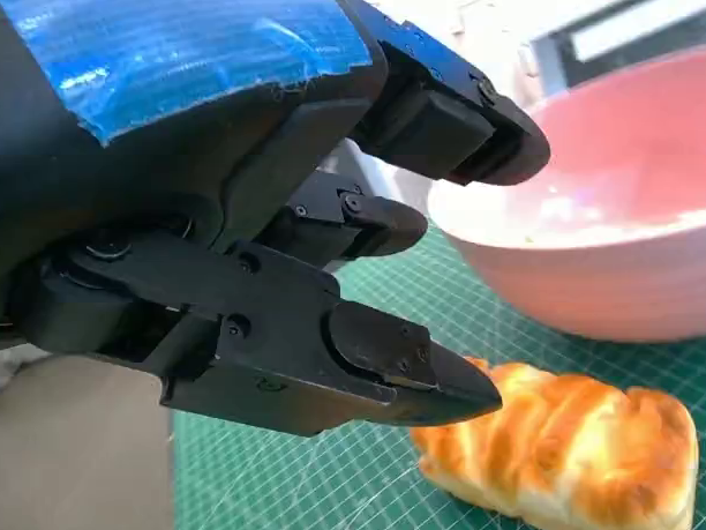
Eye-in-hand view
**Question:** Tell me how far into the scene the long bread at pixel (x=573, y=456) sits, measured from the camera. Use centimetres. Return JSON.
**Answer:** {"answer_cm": 15.6}

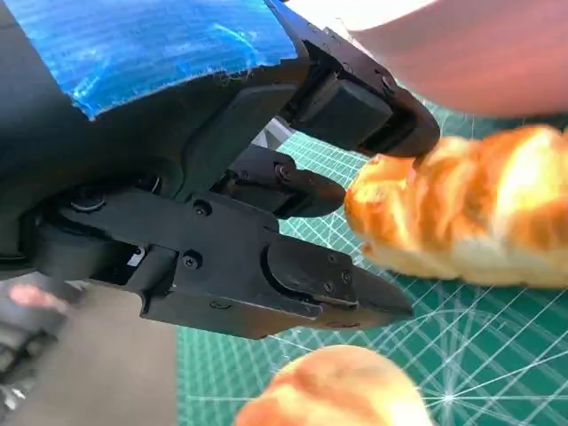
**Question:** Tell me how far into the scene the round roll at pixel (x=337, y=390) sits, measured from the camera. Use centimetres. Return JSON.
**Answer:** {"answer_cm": 10.3}

